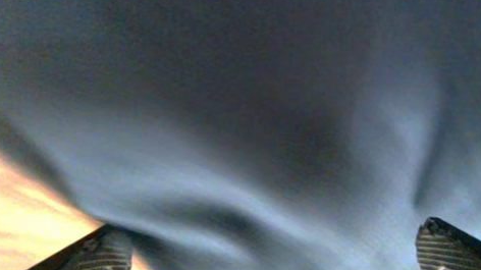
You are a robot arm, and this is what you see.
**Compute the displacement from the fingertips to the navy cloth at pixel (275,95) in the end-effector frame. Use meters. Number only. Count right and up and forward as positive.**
(0.001, 0.029, 0.039)

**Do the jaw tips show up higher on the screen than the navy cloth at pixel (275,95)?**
no

